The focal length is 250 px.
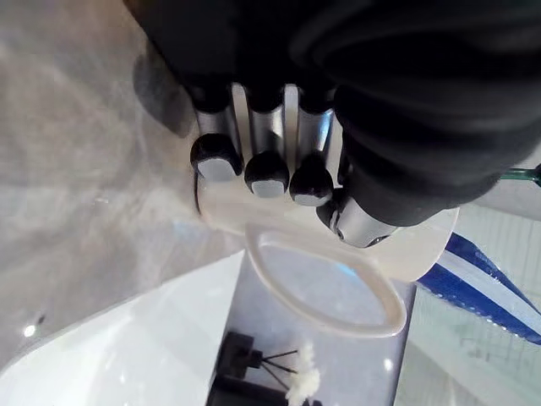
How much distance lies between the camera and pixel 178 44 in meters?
0.071

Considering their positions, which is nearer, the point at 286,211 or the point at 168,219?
the point at 286,211

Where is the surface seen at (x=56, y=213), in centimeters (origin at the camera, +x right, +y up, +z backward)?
(-7.2, -0.1, -8.1)

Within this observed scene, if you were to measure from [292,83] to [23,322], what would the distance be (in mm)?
137

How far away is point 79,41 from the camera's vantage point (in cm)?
6.2

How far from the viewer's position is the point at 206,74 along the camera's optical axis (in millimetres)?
80

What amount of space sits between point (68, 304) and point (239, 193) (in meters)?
0.094

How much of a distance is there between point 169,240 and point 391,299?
0.134 m

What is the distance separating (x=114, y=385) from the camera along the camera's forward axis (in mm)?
243

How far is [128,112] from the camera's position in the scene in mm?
87

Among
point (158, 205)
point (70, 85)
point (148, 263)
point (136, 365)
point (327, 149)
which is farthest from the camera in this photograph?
point (136, 365)

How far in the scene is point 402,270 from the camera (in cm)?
11.9

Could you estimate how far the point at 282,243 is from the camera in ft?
0.440

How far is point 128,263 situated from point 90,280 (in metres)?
0.021

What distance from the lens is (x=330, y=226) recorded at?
0.109 m

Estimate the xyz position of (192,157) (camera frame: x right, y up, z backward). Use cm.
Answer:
(-3.4, 2.1, -9.8)

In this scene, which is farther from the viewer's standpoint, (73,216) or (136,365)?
(136,365)

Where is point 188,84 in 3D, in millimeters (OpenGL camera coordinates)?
(-30, 42, -84)

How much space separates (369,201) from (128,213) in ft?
0.345

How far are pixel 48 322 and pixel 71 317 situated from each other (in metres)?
0.017

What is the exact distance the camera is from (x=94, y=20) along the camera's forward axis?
0.063 m

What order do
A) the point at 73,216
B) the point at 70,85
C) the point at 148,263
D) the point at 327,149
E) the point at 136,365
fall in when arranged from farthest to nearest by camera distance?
1. the point at 136,365
2. the point at 148,263
3. the point at 327,149
4. the point at 73,216
5. the point at 70,85

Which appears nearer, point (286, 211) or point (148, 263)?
point (286, 211)
